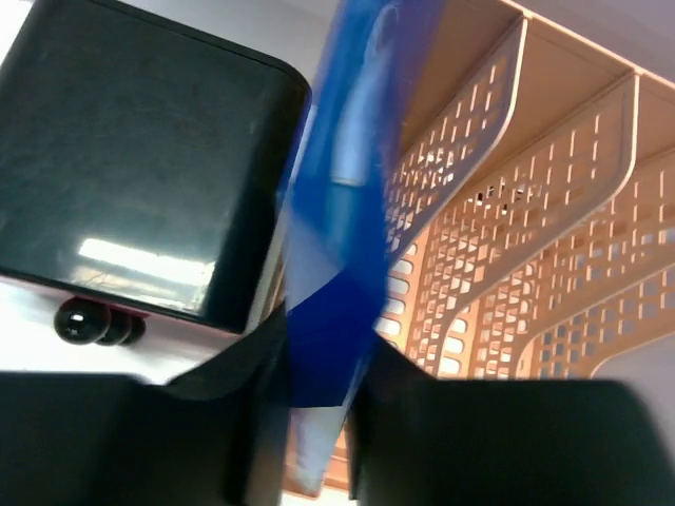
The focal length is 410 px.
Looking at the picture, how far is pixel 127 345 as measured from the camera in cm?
36.2

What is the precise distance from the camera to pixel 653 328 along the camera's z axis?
359 millimetres

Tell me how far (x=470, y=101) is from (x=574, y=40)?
6.6 cm

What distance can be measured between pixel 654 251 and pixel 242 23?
0.417 m

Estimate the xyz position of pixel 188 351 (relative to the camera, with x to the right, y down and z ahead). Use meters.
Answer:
(-0.146, 0.090, 0.403)

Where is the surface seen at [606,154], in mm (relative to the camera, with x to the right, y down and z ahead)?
(167, -65, 254)

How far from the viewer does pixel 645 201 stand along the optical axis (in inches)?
12.29

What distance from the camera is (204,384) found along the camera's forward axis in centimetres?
7.2

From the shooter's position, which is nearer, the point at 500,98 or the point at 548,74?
the point at 500,98

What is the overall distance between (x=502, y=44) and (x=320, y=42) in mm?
217

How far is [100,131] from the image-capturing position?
249 mm

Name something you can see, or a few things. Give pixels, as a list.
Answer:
- blue folder (339, 264)

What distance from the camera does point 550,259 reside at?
39.8 cm

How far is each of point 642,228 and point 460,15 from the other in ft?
0.684

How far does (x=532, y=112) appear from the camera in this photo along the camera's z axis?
0.995ft

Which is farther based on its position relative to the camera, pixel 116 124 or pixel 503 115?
pixel 116 124

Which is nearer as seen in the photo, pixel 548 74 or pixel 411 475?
pixel 411 475

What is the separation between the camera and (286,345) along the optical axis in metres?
0.101
